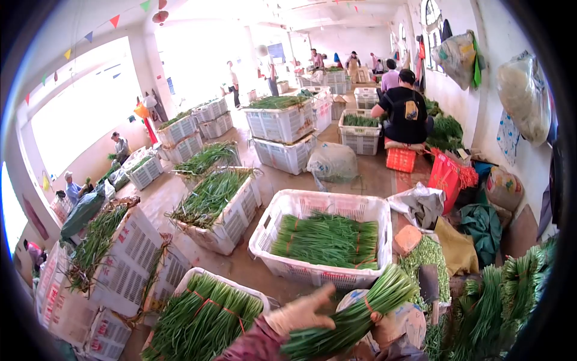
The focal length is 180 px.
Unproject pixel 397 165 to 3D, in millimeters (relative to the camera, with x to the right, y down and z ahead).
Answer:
(1169, -176, 1615)

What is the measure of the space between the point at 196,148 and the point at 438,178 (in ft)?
11.427

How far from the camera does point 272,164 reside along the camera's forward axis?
200.9 cm

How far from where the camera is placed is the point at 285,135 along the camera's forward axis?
1.624 metres

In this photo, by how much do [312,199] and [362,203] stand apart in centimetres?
30.5

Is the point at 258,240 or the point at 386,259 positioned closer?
the point at 386,259

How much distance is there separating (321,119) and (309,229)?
182.4cm

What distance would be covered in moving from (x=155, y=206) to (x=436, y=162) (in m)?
3.037

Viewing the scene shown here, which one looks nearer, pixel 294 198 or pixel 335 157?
pixel 294 198

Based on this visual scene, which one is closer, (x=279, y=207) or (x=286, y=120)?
(x=279, y=207)

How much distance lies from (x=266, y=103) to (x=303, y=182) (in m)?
0.842

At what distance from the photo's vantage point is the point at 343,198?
1043 millimetres

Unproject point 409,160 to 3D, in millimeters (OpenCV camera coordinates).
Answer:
(1258, -223, 1525)

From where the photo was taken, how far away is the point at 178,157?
2.825 meters

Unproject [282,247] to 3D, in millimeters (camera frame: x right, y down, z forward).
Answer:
(-7, 378, 1033)

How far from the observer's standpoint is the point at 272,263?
0.877 m

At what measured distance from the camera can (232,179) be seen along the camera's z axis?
1.378 metres

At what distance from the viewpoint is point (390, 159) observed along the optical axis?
165.9 centimetres

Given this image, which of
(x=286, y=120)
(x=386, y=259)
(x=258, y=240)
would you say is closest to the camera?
(x=386, y=259)

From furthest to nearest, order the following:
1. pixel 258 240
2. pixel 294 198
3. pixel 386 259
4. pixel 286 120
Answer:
pixel 286 120
pixel 294 198
pixel 258 240
pixel 386 259

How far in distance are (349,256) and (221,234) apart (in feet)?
2.443

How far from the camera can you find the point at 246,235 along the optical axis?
1.361m

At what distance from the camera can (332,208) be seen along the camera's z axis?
109.9cm
